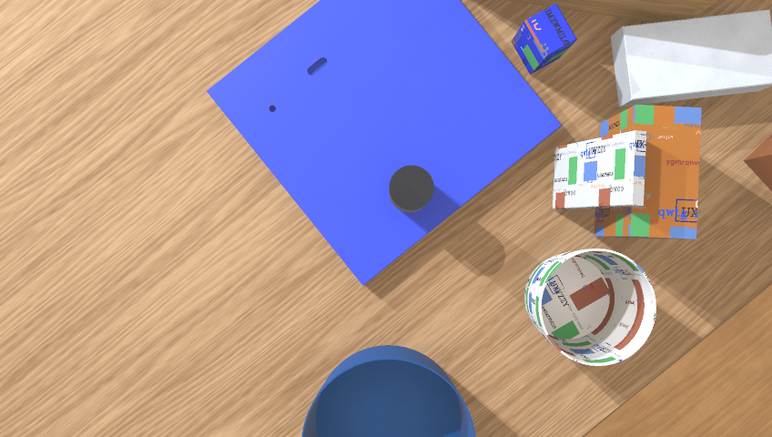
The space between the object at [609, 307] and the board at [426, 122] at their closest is 7.3 centimetres.
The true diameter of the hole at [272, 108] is 0.5 centimetres.
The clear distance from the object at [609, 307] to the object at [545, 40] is 14.0 centimetres.
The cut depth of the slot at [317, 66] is 0.4 centimetres.
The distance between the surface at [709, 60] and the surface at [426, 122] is 21.8 centimetres.
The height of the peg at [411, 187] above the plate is 5.2 centimetres.
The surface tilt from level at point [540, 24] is 0°.
